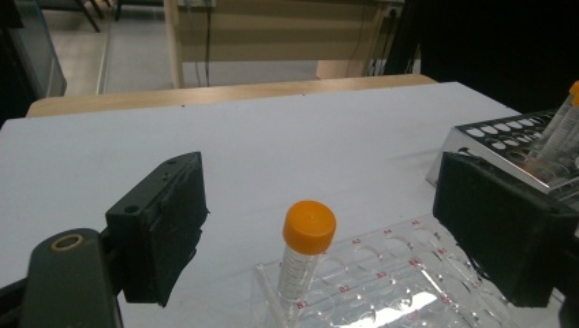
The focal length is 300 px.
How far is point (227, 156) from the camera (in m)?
0.34
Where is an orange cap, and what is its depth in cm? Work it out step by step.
Position in the image: (310, 219)
Opposite edges: (303, 254), (316, 201)
Apparent size = √((316 - 303)² + (254 - 201)²) = 55 px
True size ≈ 2.2 cm
Depth = focal length × true size / apparent size = 300 × 2.2 / 55 = 12.0 cm
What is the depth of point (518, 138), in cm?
30.6
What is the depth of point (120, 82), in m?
2.00
